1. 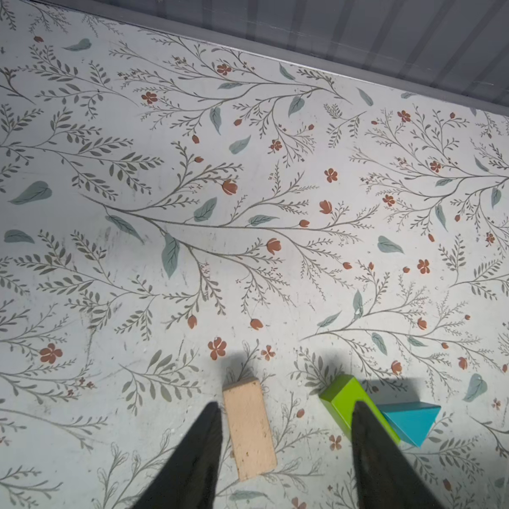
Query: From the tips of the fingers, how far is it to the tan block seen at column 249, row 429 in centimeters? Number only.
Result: 14
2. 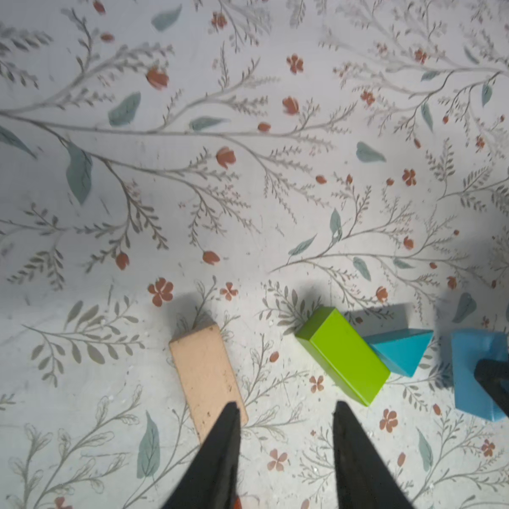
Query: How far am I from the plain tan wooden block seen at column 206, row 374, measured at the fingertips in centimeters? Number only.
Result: 8
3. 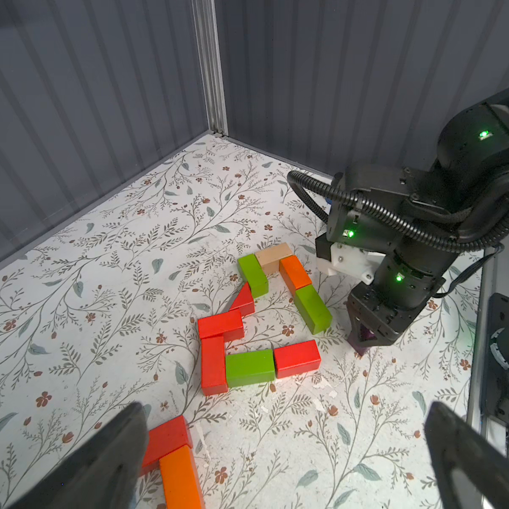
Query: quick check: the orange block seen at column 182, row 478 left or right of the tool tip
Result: left
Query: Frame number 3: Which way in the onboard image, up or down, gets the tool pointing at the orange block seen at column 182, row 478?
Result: down
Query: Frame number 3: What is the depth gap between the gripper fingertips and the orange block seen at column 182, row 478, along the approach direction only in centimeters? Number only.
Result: 10
